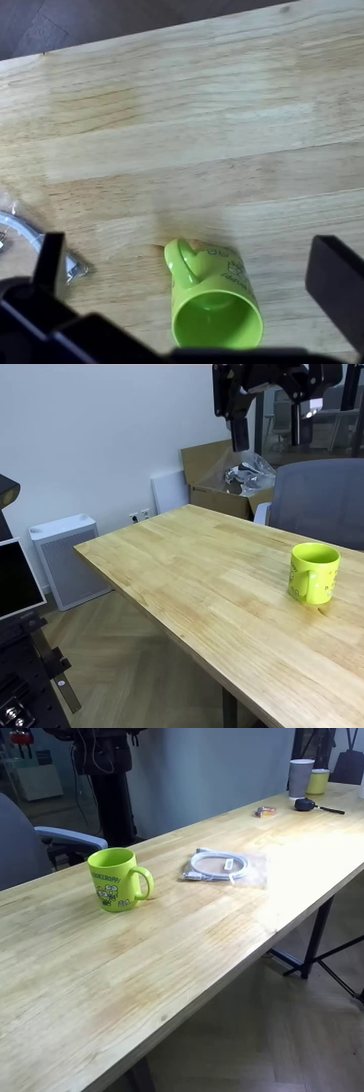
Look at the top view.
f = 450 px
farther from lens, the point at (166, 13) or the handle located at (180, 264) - the point at (166, 13)
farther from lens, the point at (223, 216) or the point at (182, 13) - the point at (182, 13)
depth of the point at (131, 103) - 46 cm
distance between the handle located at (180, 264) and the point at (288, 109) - 19 cm
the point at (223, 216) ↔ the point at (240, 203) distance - 2 cm
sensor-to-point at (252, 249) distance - 52 cm
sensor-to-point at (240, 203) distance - 50 cm
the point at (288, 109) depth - 47 cm
